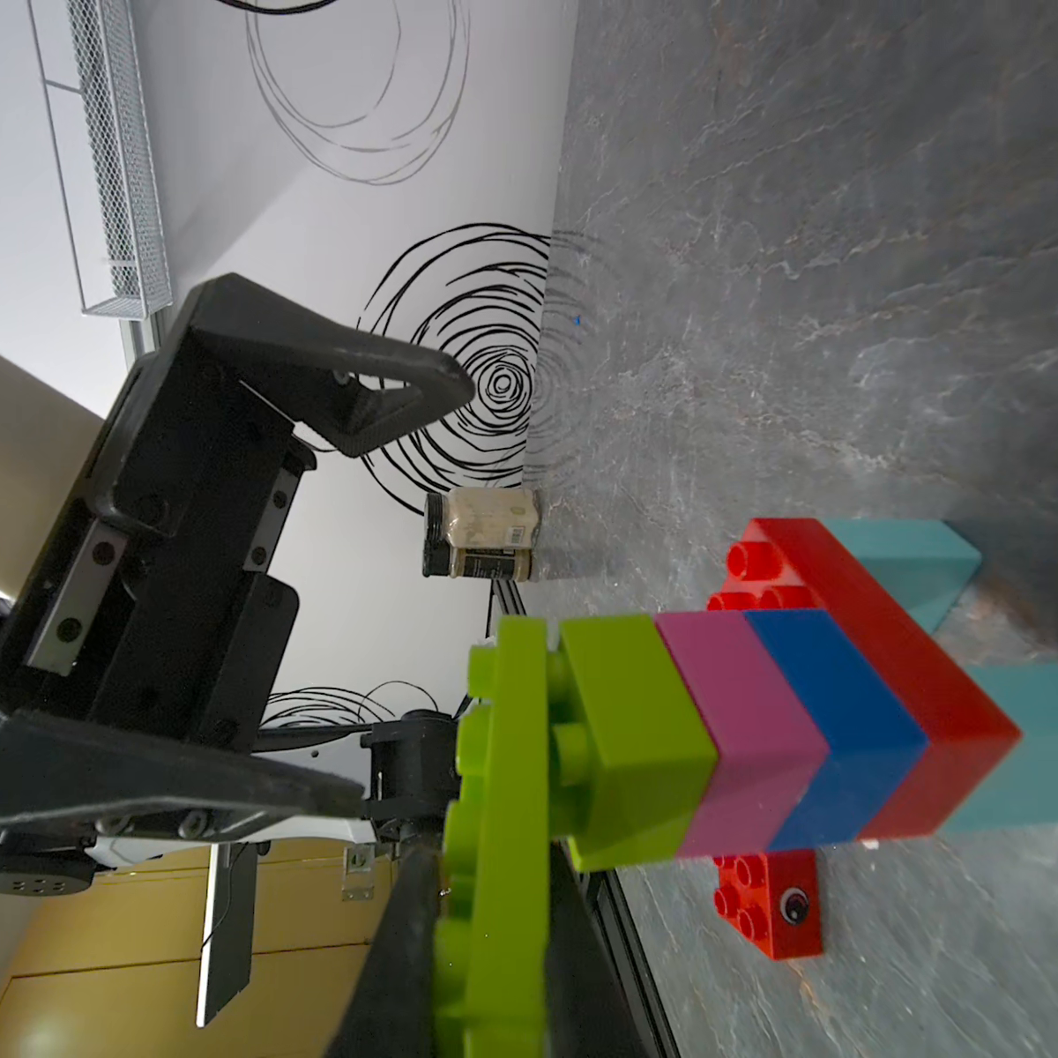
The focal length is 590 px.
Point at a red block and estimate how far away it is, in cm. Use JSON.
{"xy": [769, 887], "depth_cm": 20.2}
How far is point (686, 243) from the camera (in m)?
0.300
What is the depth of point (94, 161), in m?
0.492
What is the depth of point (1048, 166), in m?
0.136
